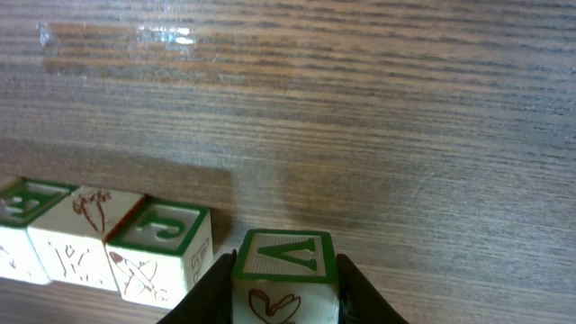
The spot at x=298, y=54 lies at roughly 9.3 cm from the camera.
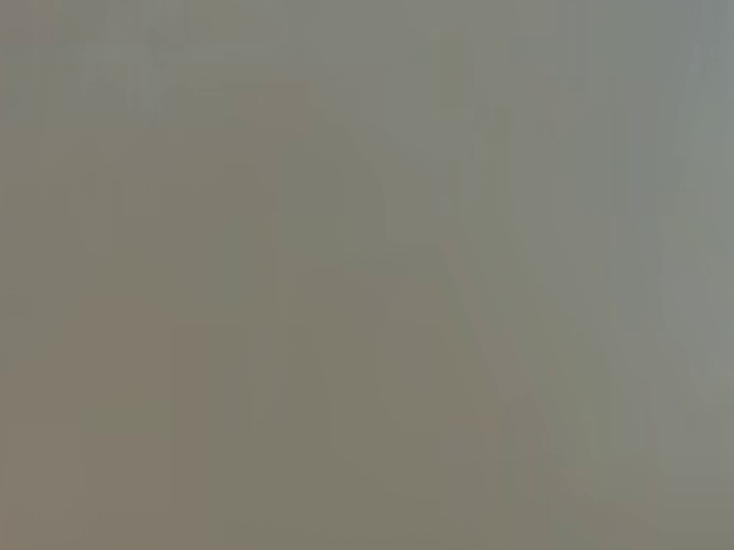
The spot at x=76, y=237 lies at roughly 59.9 cm from the camera.
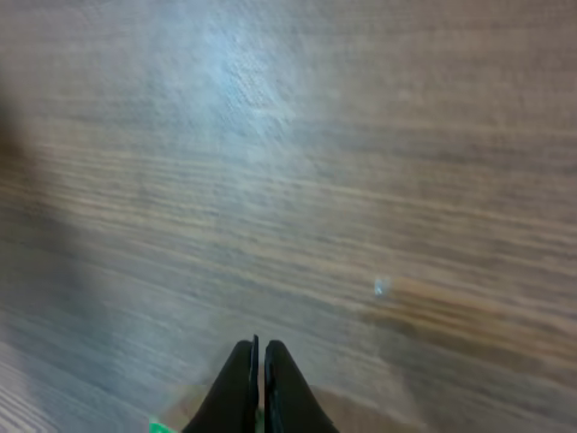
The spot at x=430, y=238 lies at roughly 12.1 cm from the camera.
